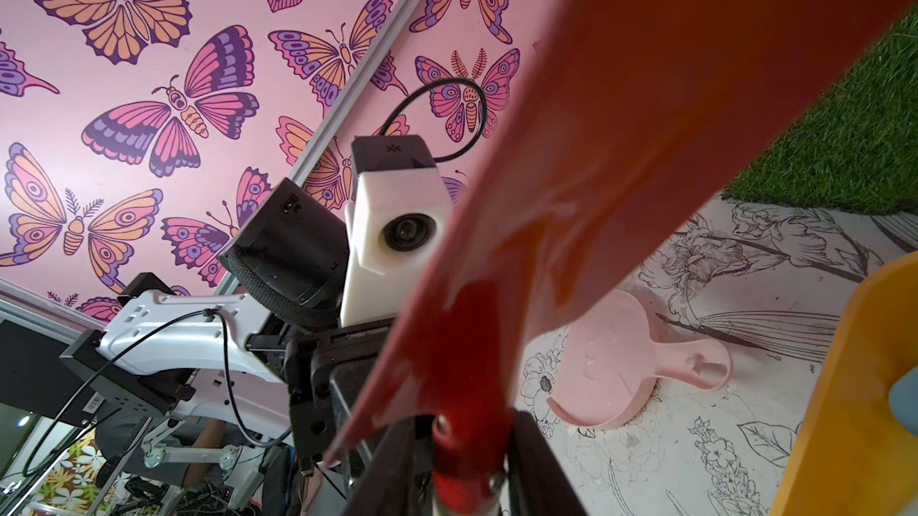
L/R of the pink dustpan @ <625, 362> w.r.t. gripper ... Right.
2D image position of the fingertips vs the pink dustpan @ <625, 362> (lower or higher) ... Lower.
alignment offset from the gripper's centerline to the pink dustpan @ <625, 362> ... Right by 17 centimetres and down by 20 centimetres.
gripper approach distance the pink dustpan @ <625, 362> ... 22 centimetres.
